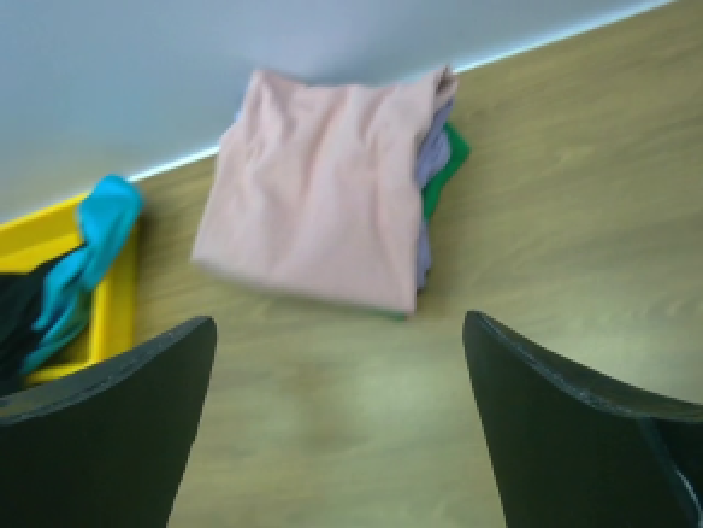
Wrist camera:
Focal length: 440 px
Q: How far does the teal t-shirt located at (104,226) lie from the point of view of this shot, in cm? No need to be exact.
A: 51 cm
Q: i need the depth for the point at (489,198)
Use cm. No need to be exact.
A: 43 cm
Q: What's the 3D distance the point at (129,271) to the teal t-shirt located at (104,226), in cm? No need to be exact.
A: 8 cm
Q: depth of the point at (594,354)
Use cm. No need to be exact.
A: 36 cm
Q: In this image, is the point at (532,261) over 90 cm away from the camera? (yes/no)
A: No
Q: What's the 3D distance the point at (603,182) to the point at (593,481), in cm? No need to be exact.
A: 39 cm
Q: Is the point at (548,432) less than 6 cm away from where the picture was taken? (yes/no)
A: No
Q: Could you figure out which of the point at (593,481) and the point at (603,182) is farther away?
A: The point at (603,182)
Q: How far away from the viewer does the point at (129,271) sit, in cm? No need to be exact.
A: 57 cm
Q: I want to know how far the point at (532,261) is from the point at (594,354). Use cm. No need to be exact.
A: 10 cm
